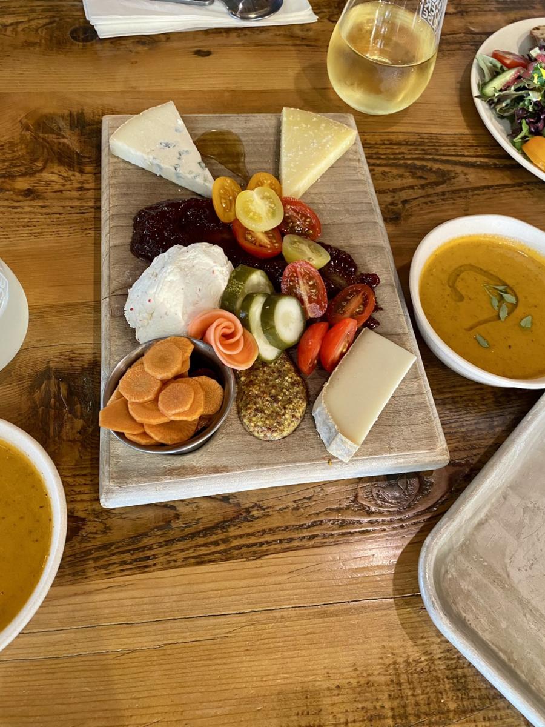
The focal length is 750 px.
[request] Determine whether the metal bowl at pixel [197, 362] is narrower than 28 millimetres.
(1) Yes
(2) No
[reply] 2
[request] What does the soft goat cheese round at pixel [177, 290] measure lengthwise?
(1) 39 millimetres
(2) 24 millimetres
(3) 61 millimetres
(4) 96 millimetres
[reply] 3
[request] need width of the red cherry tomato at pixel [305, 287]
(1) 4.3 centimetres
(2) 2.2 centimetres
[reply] 2
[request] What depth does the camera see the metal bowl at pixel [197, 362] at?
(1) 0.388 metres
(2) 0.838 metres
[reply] 1
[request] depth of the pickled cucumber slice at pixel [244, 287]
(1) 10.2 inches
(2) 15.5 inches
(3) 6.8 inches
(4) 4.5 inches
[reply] 2
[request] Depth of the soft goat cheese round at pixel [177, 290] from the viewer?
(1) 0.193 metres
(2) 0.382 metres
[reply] 2
